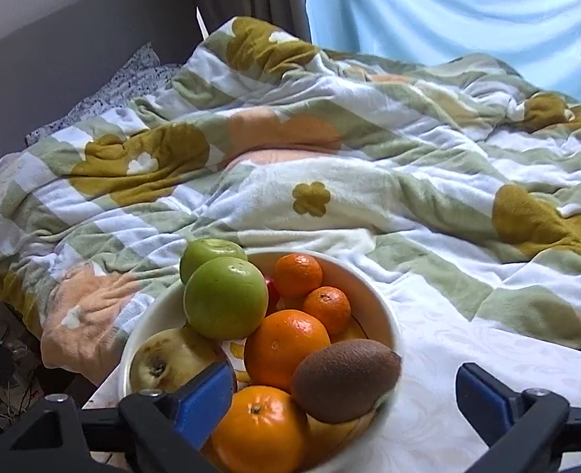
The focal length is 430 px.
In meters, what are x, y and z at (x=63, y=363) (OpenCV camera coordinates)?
(-0.382, 0.200, 0.622)

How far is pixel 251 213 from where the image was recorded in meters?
0.70

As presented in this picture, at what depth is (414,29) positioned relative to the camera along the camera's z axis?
1264mm

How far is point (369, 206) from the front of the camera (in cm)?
66.4

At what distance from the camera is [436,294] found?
522 millimetres

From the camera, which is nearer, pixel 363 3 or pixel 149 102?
pixel 149 102

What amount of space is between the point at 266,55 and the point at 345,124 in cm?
29.6

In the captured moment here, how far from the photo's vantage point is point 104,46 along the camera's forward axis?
1153 millimetres

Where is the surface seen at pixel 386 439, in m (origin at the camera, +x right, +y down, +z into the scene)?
(0.057, 0.125, 0.240)

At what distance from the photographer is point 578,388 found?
0.23 metres

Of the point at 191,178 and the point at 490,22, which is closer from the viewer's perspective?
the point at 191,178

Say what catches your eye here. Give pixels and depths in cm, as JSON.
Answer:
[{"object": "brown kiwi", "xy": [345, 380], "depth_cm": 21.3}, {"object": "grey headboard", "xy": [35, 79], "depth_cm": 99.0}, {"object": "cream bowl", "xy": [386, 311], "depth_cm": 27.5}]

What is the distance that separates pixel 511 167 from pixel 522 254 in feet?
0.86

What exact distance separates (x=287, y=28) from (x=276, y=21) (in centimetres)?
4.6

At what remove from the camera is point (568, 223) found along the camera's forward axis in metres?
0.59

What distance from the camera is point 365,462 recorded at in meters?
0.23

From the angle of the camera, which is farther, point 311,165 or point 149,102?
point 149,102

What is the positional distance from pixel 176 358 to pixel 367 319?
0.13 meters
